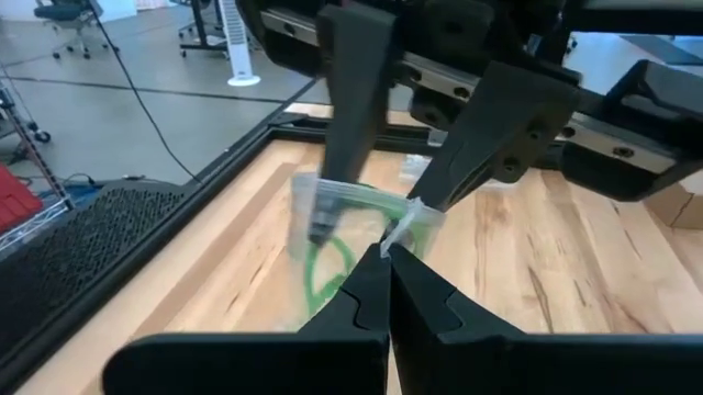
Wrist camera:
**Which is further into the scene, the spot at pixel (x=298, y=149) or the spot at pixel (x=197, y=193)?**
The spot at pixel (x=298, y=149)

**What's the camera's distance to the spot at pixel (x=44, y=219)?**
102.1 centimetres

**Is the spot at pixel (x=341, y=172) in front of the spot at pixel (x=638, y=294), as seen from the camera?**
Yes

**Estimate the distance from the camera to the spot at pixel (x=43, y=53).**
401.6 centimetres

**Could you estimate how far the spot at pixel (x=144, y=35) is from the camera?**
517.3 centimetres

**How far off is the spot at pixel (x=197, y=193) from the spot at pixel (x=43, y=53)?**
512.7 centimetres

